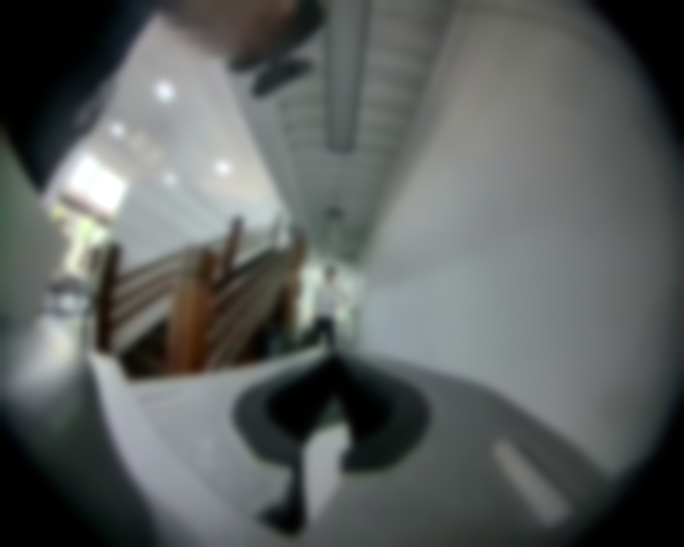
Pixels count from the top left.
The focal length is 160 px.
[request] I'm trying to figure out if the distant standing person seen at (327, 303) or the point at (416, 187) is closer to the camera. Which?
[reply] the point at (416, 187)
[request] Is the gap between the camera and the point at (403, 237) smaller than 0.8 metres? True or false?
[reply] false
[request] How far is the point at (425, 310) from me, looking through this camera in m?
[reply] approx. 0.82 metres
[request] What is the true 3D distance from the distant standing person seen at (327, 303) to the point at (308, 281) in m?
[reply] approx. 1.25 metres
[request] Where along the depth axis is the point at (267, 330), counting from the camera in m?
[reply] approx. 2.07 metres
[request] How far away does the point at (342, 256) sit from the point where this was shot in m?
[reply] approx. 4.06 metres
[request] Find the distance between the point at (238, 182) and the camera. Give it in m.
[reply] approx. 2.63 metres
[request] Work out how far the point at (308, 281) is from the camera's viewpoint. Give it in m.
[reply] approx. 3.97 metres
